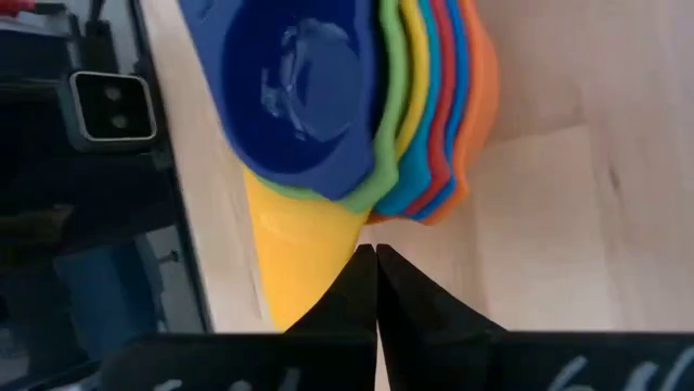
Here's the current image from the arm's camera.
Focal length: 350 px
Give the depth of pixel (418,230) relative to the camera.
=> 15.6 centimetres
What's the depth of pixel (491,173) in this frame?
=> 13.6 centimetres
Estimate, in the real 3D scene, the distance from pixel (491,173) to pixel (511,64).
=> 4.0 centimetres
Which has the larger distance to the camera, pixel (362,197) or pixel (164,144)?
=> pixel (164,144)
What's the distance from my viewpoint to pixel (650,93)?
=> 10.7 centimetres
